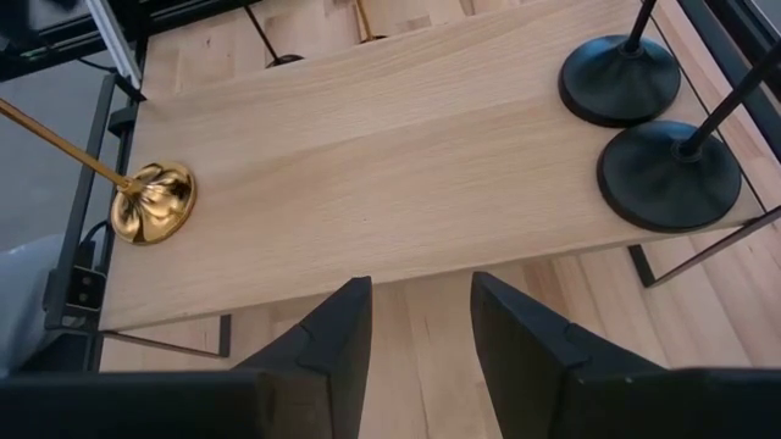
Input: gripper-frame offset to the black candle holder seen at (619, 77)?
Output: It's 13.0 cm right, 5.4 cm up and 15.9 cm forward in the gripper's frame.
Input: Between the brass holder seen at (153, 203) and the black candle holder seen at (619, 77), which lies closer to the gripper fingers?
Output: The black candle holder is nearest.
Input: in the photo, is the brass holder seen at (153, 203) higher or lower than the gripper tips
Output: In the photo, the brass holder seen at (153, 203) appears higher than the gripper tips.
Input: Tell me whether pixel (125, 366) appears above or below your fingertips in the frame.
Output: Pixel (125, 366) appears below the fingertips in the frame.
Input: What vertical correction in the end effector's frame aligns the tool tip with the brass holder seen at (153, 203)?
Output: For the arm to point straight at the brass holder seen at (153, 203), its up/down shift in the end effector's frame is 2.9 cm down.
